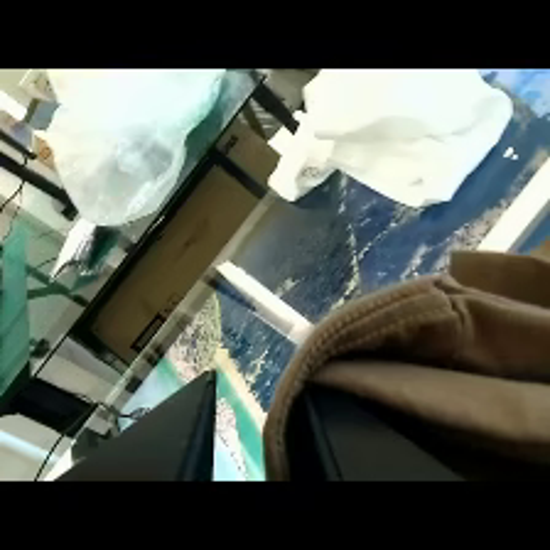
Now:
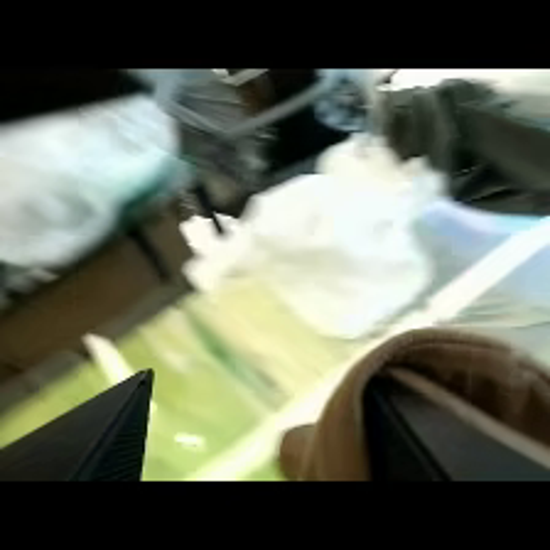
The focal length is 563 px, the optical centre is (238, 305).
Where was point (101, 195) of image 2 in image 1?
[179, 136]
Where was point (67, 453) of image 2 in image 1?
on the gripper
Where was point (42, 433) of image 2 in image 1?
on the gripper
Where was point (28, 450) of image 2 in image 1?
on the gripper
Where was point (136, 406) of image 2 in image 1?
on the gripper
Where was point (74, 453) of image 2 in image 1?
on the gripper
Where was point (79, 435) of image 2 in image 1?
on the gripper
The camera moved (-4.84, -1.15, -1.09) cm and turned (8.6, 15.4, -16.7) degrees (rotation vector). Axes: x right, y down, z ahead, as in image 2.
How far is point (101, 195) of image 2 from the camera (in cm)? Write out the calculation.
Same point in image 1: (179, 136)
Lens distortion: small
Corrected for the turn = (179, 136) rotated by (-8.6, -15.4, 16.7) degrees = (66, 185)
Disparity in x = 66 - 101 = -35 px
Pixels from centre = 66 - 238 = -172 px
Depth = (focal length · move right - pixels from centre · move ahead) / disparity = (563 · (-4.84) - (-172) · (-1.09)) / (-35) = (-2724.92 - 187.48) / (-35) = -2912.4 / (-35) = 83.2 cm
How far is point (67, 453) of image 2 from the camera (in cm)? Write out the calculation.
Same point in image 1: it moves with the camera, so can't triangulate
Depth by eye ≈ 11.1 cm
